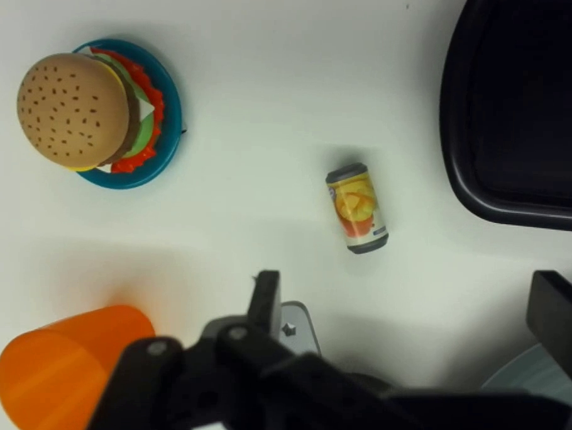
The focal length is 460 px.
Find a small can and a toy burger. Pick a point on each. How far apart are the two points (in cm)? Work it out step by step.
Small can: at (349, 183), depth ≈ 27.9 cm
Toy burger: at (98, 109), depth ≈ 25.6 cm
Difference in the image plane ≈ 14.7 cm
Depth difference = 27.9 − 25.6 = 2.3 cm
Straight-line distance = √(difference in the image plane² + depth difference²) = √(14.7² + 2.3²) = 14.9 cm
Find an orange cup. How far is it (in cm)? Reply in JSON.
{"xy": [58, 359], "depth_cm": 32.6}
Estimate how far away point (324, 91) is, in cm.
29.6
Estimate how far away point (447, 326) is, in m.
0.313
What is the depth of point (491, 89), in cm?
27.8
